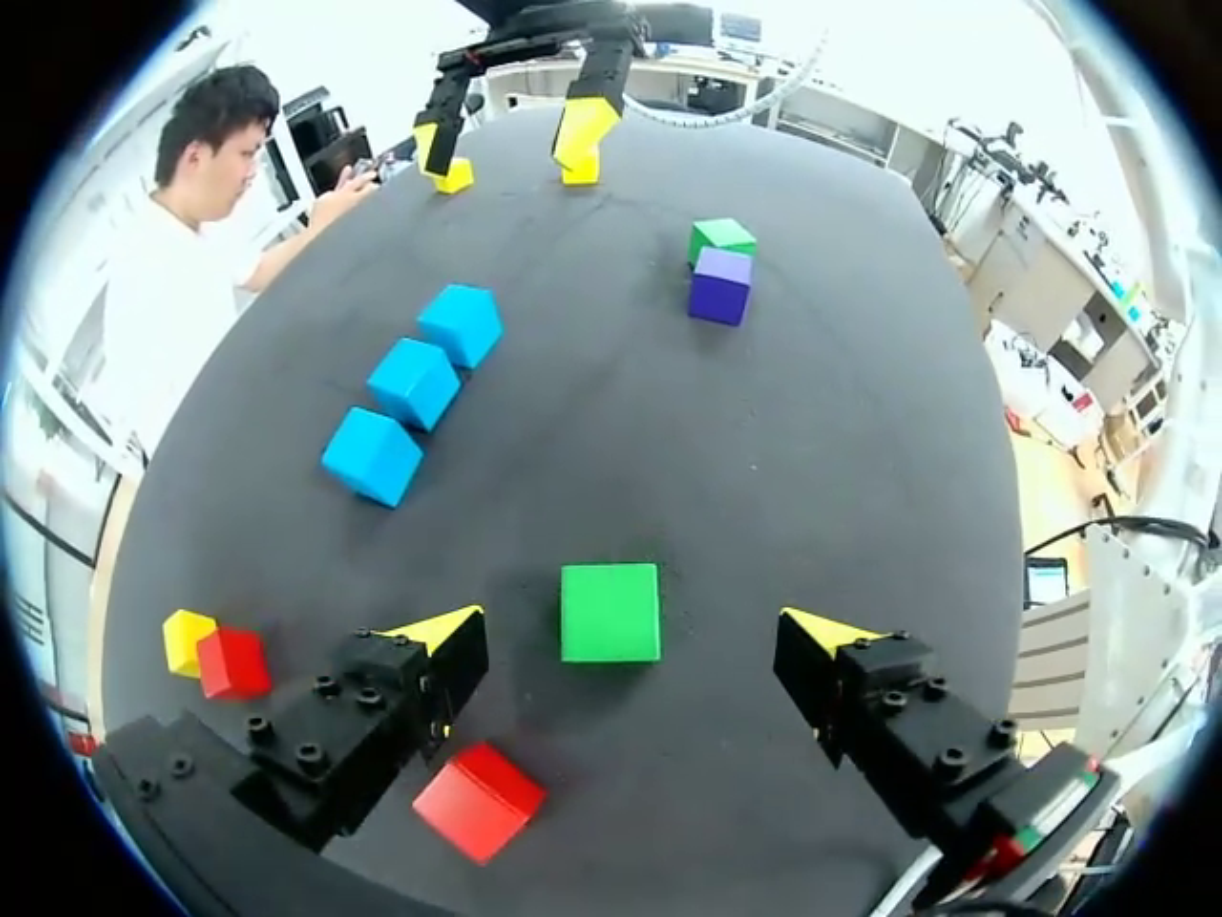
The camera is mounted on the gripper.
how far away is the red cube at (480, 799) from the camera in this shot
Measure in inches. about 3.4 inches
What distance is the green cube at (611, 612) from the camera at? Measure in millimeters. about 117 millimeters
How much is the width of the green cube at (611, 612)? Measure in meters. about 0.030 meters
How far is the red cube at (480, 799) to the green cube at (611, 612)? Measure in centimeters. about 7.8 centimeters
